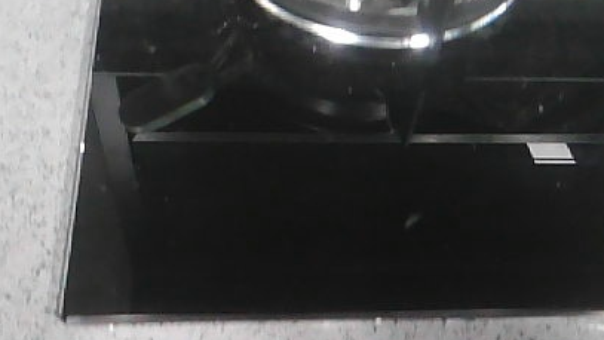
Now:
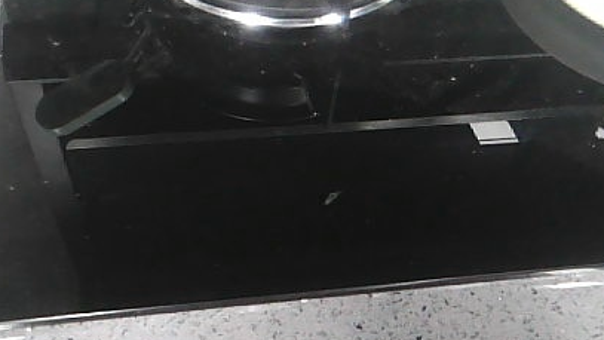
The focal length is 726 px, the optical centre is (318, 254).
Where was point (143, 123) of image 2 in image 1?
[230, 132]
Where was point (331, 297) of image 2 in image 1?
[405, 319]
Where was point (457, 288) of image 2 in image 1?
[534, 321]
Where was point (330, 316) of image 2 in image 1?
[403, 338]
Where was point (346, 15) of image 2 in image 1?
[438, 37]
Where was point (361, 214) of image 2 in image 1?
[439, 238]
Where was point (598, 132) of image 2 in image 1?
out of view
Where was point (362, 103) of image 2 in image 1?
[446, 126]
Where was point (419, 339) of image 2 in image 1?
out of view
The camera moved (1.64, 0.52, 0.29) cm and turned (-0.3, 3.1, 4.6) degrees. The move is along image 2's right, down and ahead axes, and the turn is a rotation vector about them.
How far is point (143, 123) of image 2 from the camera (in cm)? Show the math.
In image 1: (230, 132)
Lens distortion: small
Corrected for the turn = (230, 132) rotated by (0.3, -3.1, -4.6) degrees = (180, 136)
Shift in x = 180 − 143 = 37 px
Pixels from centre = 180 − 318 = -138 px
Depth = (focal length × move right − pixels from centre × move ahead) / shift = (726 × 1.64 − (-138) × 0.29) / 37 = (1190.64 − (-40.02)) / 37 = 1230.66 / 37 = 33.3 cm
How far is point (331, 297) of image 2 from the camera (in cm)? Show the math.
In image 1: (405, 319)
Lens distortion: small
Corrected for the turn = (405, 319) rotated by (0.3, -3.1, -4.6) degrees = (370, 309)
Shift in x = 370 − 331 = 39 px
Pixels from centre = 370 − 318 = 52 px
Depth = (focal length × move right − pixels from centre × move ahead) / shift = (726 × 1.64 − 52 × 0.29) / 39 = (1190.64 − 15.08) / 39 = 1175.56 / 39 = 30.1 cm
